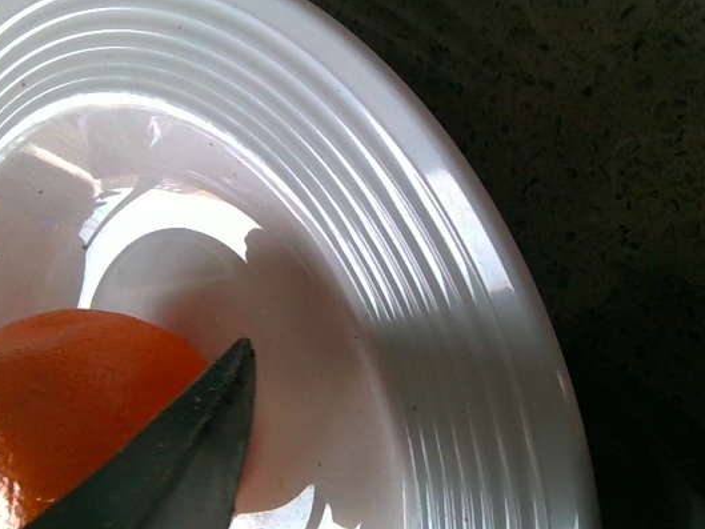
Q1. To reach the orange, how far do I go left or right, up or down, forward or back, in m?
A1. Left 0.068 meters / down 0.006 meters / back 0.005 meters.

Q2. In gripper-forward terms, how far away is the plate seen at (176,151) from the tips, in m?
A2. 0.039 meters.

Q3. Alignment to the plate, two components please: lateral and vertical. Answer in m.
A3. Left 0.051 meters / up 0.026 meters.

